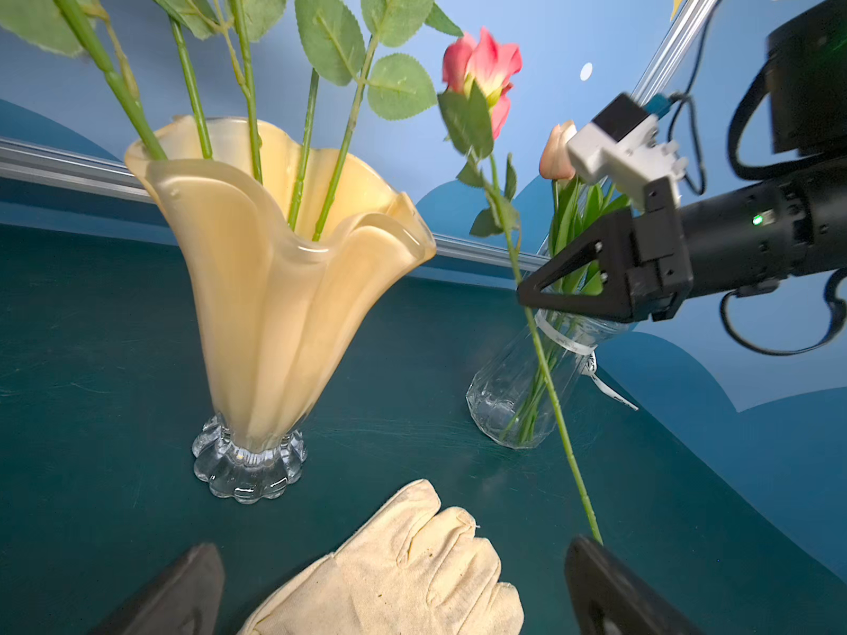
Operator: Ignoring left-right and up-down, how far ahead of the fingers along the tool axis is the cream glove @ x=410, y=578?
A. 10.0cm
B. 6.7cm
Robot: A. 10.0cm
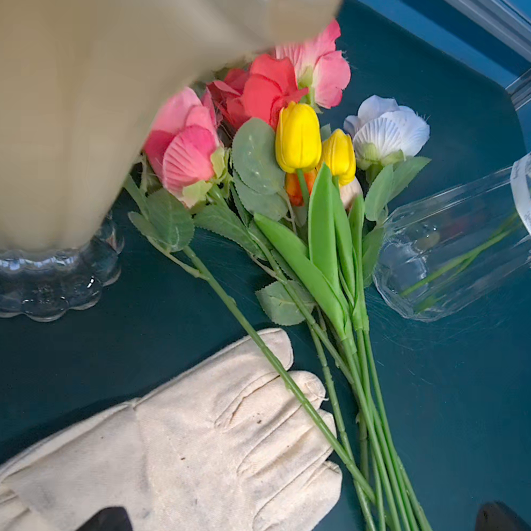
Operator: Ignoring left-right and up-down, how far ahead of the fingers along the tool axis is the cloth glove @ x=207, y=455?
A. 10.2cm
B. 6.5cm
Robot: A. 10.2cm
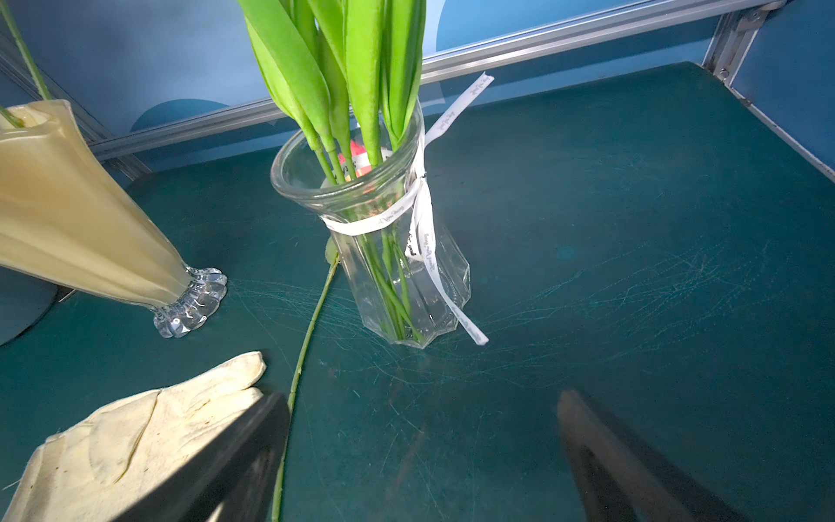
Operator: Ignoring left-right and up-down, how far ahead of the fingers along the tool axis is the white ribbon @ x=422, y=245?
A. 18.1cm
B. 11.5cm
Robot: B. 11.5cm
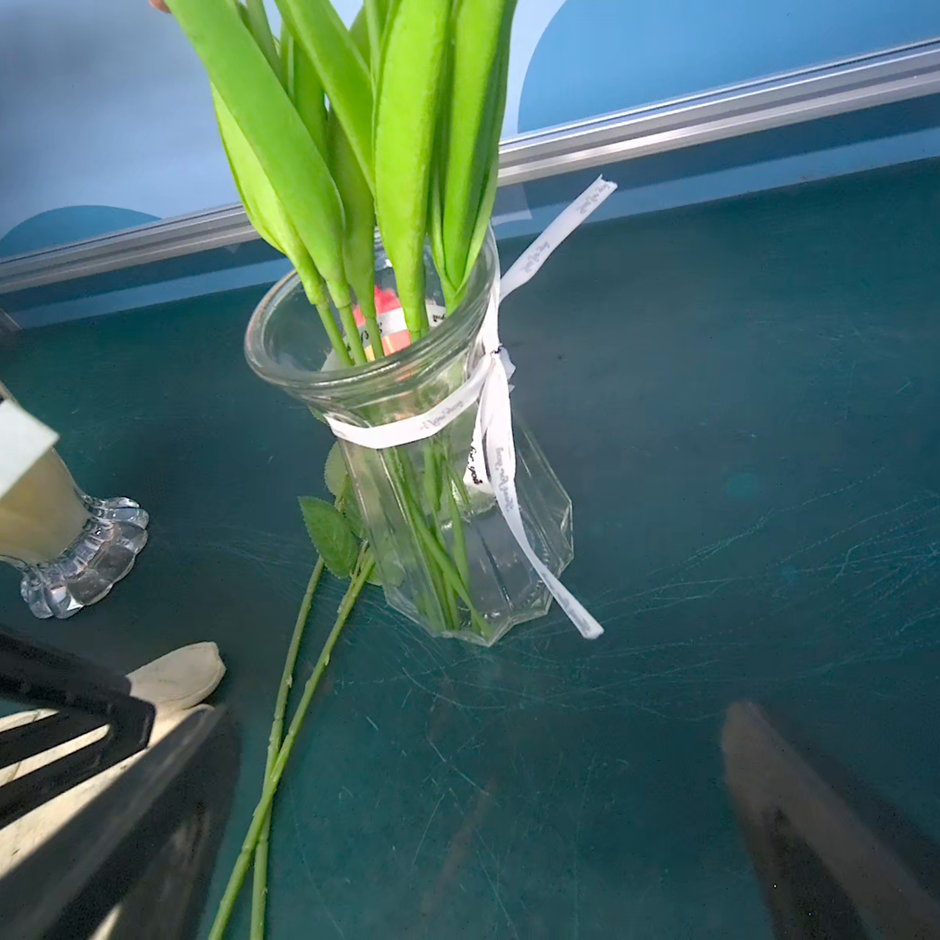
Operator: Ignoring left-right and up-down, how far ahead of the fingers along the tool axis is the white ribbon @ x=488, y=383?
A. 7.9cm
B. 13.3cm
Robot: B. 13.3cm
